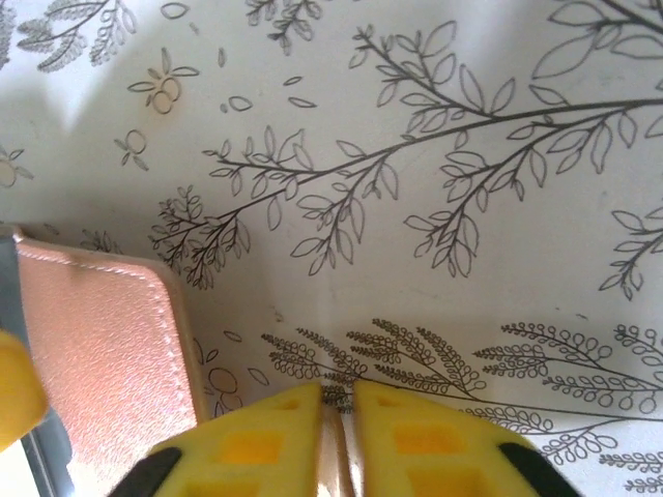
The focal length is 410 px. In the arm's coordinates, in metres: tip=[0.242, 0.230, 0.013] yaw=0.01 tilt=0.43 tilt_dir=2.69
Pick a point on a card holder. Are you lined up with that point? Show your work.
Card holder: pixel (109, 333)
Going straight down, the gripper lands at: (342, 397)
Offset right in the image ≈ -0.052 m
Offset up in the image ≈ 0.016 m
Image right, in the arm's axes = (cos(yaw), sin(yaw)) = (cos(0.01), sin(0.01)) = (1.000, 0.010)
Image up, in the arm's axes = (-sin(yaw), cos(yaw)) = (-0.010, 1.000)
Move = offset right × image right + offset up × image up = -0.052 × (1.000, 0.010) + 0.016 × (-0.010, 1.000) = (-0.052, 0.015) m
Target = tip + move = (0.242, 0.230) + (-0.052, 0.015) = (0.190, 0.245) m
Distance to move = √((-0.052)² + 0.015²) = 0.054 m
Lined up (within 0.02 m)? 0.054 ≥ 0.02, so no
